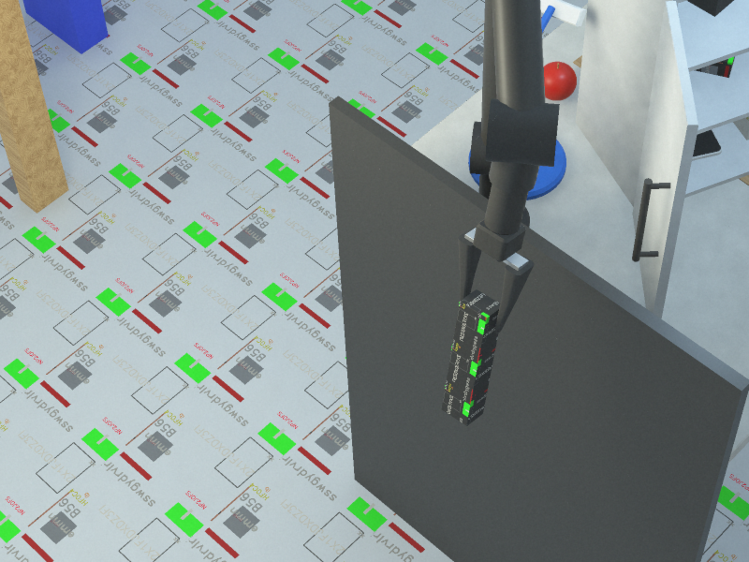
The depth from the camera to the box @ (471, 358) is 2.2 meters.
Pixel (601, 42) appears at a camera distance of 2.4 meters.
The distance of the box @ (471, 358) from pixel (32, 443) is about 1.4 meters.
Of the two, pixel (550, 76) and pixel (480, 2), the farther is pixel (480, 2).
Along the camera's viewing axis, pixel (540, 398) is 2.5 meters out.
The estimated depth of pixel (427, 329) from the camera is 2.6 meters.
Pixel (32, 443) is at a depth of 3.3 meters.
